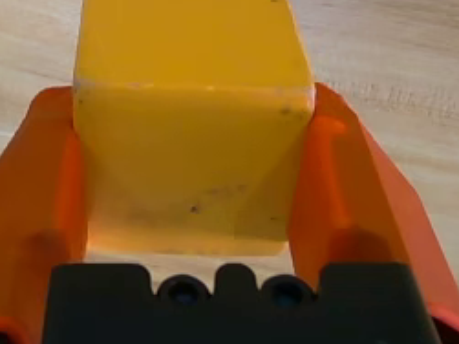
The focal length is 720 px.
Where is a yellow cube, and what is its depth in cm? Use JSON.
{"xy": [192, 81], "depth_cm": 12.4}
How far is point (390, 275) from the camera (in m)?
0.082
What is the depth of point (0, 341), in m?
0.088
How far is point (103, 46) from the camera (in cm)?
13.1
